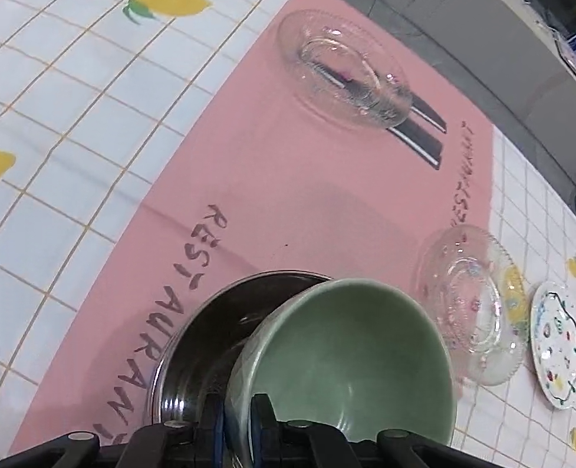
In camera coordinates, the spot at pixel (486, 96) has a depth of 56.2 inches.
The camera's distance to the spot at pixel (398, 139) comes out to 16.4 inches.
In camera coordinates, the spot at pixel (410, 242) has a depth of 14.7 inches.
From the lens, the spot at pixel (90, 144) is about 10.8 inches away.
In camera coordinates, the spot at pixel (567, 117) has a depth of 54.1 inches.
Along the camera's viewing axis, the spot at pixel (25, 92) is 10.4 inches out.
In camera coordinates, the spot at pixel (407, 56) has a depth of 19.4 inches.
